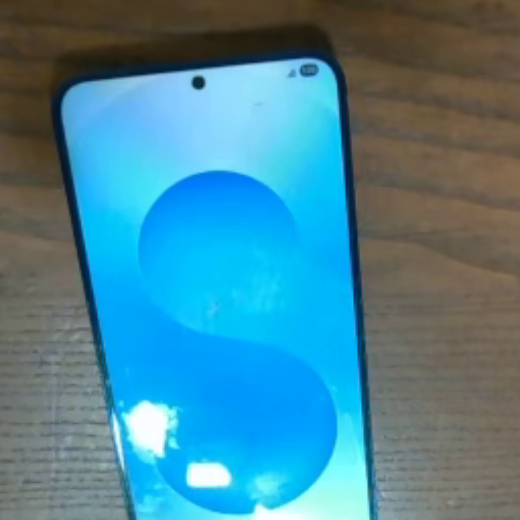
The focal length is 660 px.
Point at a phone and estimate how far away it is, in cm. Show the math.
Location: (202, 145)
Opposite edges: (95, 341), (359, 310)
Apparent size = sqrt((359 - 95)^2 + (341 - 310)^2) = 266 px
Physical size ≈ 7.5 cm
Depth = focal length * physical size / apparent size = 660 * 7.5 / 266 = 18.6 cm
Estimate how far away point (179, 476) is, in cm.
19.7
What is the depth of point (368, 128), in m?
0.185
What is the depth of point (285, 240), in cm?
18.1
